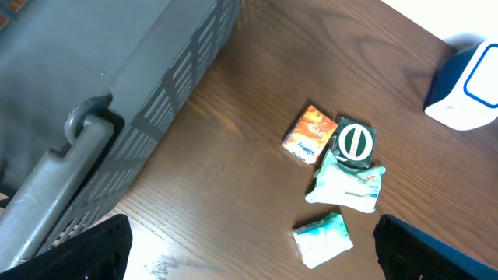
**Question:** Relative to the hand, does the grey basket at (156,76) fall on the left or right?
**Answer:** Left.

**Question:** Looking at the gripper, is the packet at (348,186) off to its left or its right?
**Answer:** Right.

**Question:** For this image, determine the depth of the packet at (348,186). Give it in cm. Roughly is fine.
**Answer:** Around 36 centimetres.

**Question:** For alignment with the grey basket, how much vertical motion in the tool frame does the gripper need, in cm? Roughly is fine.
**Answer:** 5 centimetres up.

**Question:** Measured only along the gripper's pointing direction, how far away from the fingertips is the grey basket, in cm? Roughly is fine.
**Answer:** Around 4 centimetres.

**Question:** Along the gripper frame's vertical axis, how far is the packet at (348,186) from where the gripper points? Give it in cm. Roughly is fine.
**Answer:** 15 centimetres down.

